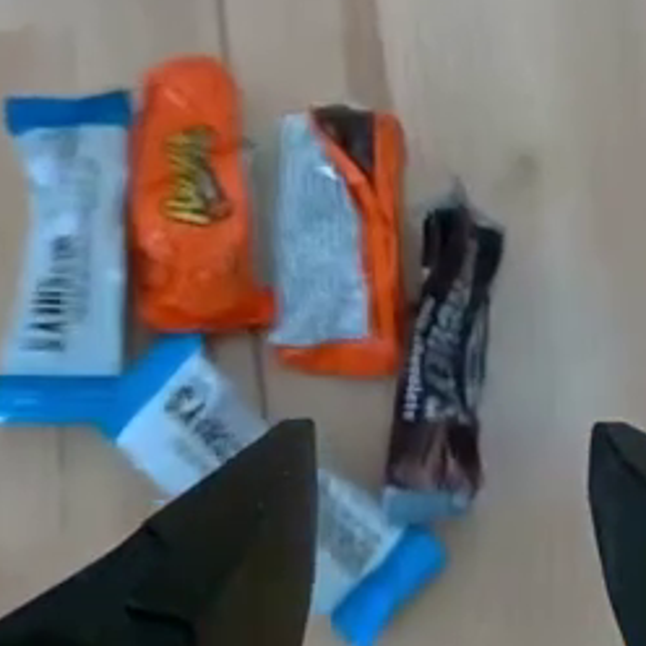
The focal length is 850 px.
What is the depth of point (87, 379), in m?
0.212
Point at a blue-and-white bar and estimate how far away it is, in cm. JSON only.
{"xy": [352, 537], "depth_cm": 20.4}
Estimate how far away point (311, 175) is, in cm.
21.9
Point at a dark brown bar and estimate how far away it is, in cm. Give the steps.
Pixel: (446, 355)
Edges: (428, 512), (461, 188)
Apparent span = sqrt((461 - 428)^2 + (512 - 188)^2) = 326 px
Physical span ≈ 8.2 cm
Distance from the camera = focal length * physical span / apparent span = 850 * 8.2 / 326 = 21.4 cm
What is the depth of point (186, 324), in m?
0.215
